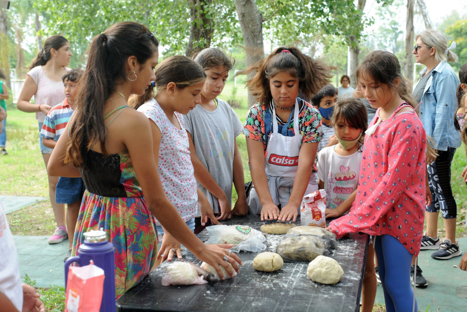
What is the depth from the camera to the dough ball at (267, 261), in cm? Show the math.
Edges: (252, 261), (283, 261)
Real size across the view ~ 12.7 cm
Apparent size = 283 - 252 = 31 px
Focal length ~ 410 px
Distance from the camera = focal length * real size / apparent size = 410 * 12.7 / 31 = 168.0 cm
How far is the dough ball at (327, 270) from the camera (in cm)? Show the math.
Edges: (306, 272), (344, 272)
Real size across the view ~ 14.3 cm
Apparent size = 344 - 306 = 38 px
Distance from the camera = focal length * real size / apparent size = 410 * 14.3 / 38 = 154.3 cm
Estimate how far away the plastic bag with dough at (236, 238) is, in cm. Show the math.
Edges: (205, 242), (265, 242)
Real size across the view ~ 29.9 cm
Apparent size = 265 - 205 = 60 px
Distance from the camera = focal length * real size / apparent size = 410 * 29.9 / 60 = 204.3 cm
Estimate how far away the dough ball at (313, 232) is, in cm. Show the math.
Edges: (288, 230), (335, 235)
Real size across the view ~ 24.0 cm
Apparent size = sqrt((335 - 288)**2 + (235 - 230)**2) = 47 px
Distance from the camera = focal length * real size / apparent size = 410 * 24.0 / 47 = 209.4 cm
